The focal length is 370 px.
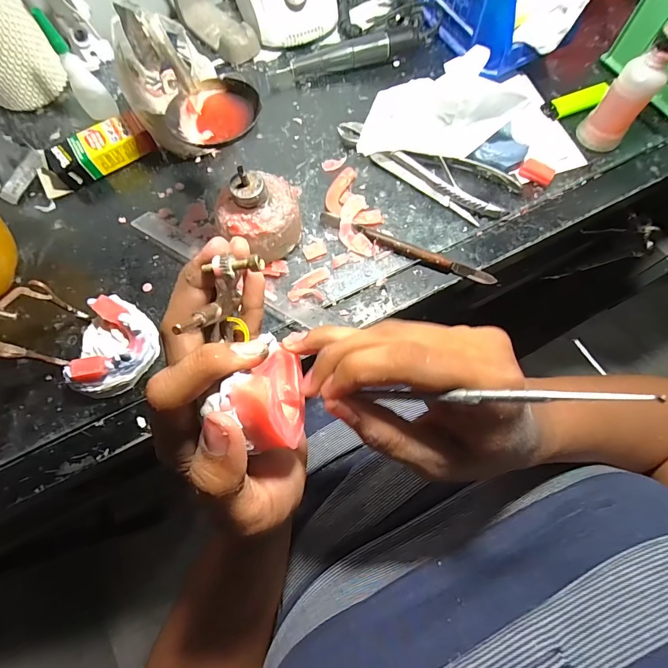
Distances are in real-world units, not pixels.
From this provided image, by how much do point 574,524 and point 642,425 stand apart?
116 millimetres

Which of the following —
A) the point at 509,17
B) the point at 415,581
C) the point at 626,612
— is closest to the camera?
the point at 626,612

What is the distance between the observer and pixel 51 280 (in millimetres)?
351

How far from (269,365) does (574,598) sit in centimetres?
19.1

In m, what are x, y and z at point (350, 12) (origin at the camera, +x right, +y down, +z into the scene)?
(0.021, -0.400, 0.455)

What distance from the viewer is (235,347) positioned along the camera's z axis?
0.161 meters

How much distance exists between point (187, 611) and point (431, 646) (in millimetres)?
170

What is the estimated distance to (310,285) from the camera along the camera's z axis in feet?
1.119

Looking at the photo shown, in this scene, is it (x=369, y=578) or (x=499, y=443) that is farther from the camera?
(x=369, y=578)

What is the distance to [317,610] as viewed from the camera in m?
0.243

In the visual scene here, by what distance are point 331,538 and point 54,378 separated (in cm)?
27.3

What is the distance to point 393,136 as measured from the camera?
0.374 m

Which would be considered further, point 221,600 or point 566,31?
point 566,31

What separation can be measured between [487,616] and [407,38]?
525mm

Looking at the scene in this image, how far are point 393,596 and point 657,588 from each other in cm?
13.0

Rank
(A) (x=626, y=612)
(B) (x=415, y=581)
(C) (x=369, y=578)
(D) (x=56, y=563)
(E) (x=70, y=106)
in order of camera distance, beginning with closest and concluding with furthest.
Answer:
(A) (x=626, y=612) → (B) (x=415, y=581) → (C) (x=369, y=578) → (E) (x=70, y=106) → (D) (x=56, y=563)

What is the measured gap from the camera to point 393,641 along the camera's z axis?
197 mm

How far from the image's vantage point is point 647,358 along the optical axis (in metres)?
1.042

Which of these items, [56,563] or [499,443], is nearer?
[499,443]

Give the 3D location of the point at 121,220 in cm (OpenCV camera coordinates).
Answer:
(-21.4, -11.5, 36.9)

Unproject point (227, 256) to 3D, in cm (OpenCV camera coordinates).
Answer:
(-5.1, -3.7, 17.6)

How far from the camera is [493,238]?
35.5 cm

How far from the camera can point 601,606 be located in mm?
172
